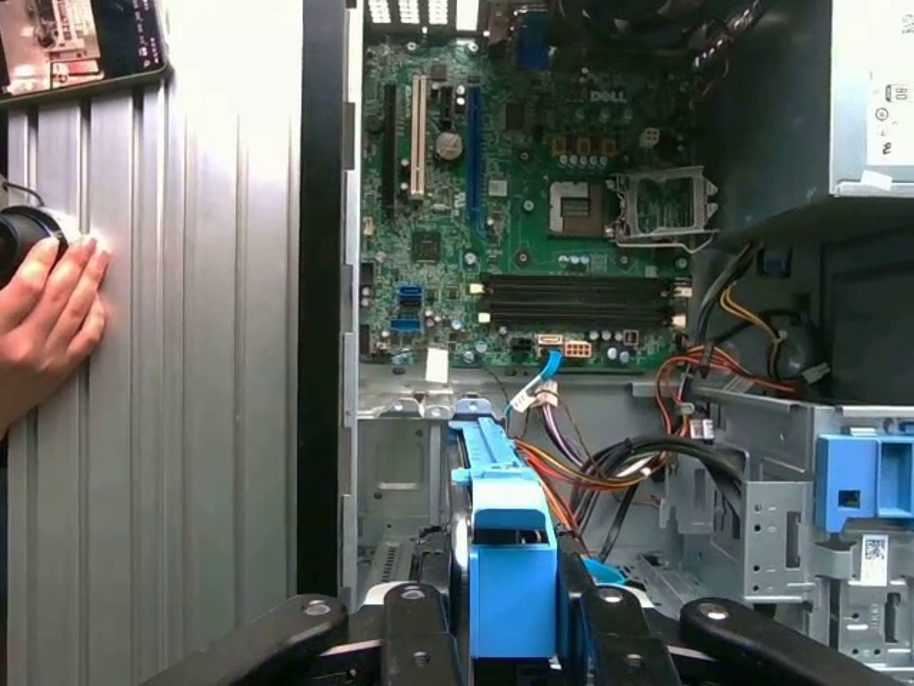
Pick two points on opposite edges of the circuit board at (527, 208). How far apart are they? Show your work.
Physical span ~ 21.9 cm
Opposite edges: (522, 366), (533, 69)
Span in the image = sqrt((533 - 522)**2 + (366 - 69)**2) = 297 px
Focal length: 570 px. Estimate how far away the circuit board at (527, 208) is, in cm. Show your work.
Depth = focal length * physical span / span in the image = 570 * 21.9 / 297 = 42.0 cm
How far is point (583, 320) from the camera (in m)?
0.413
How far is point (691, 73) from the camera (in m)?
0.413
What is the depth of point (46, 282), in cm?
38.7
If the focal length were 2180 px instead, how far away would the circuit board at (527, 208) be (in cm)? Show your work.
Depth = focal length * physical span / span in the image = 2180 * 21.9 / 297 = 160.7 cm
